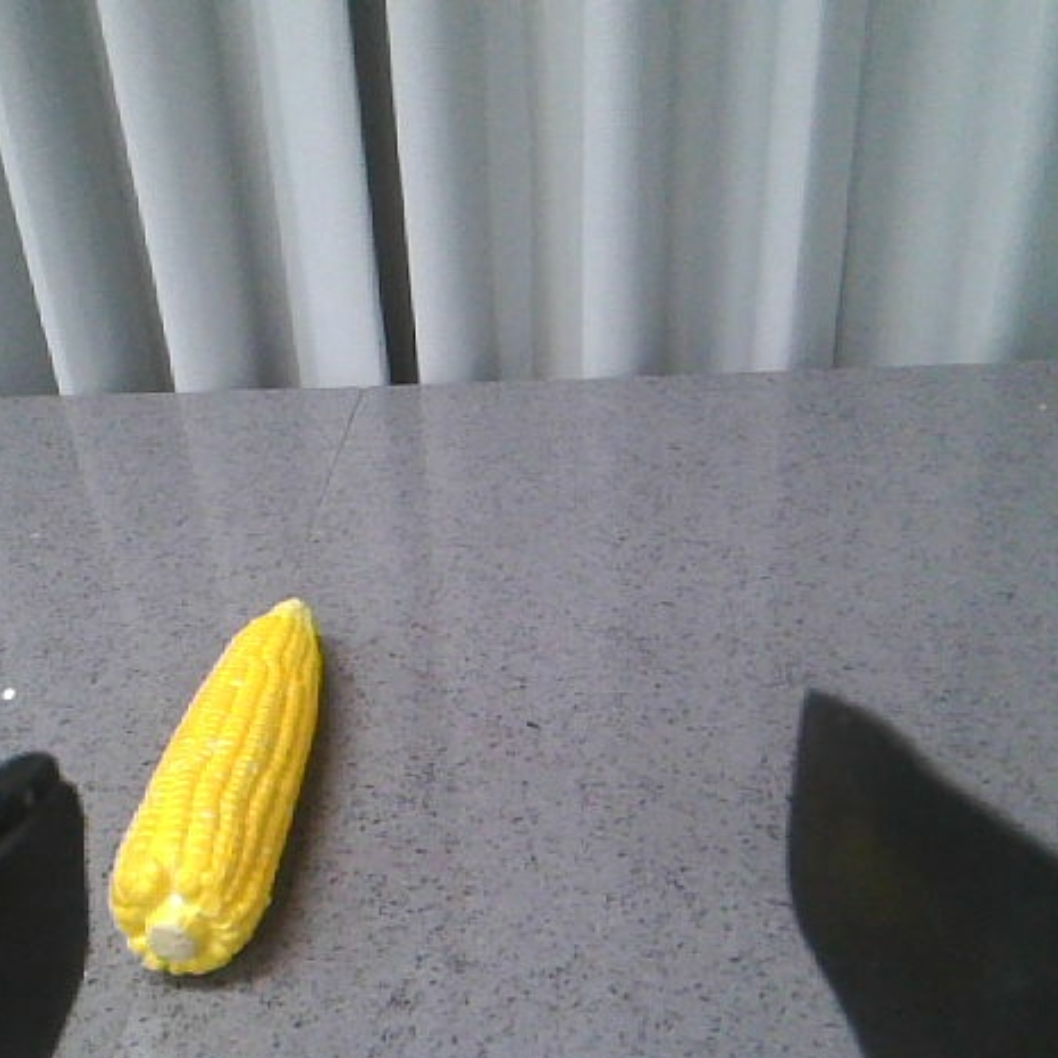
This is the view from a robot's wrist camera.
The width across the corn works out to 0.047 metres.
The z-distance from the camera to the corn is 0.342 metres.
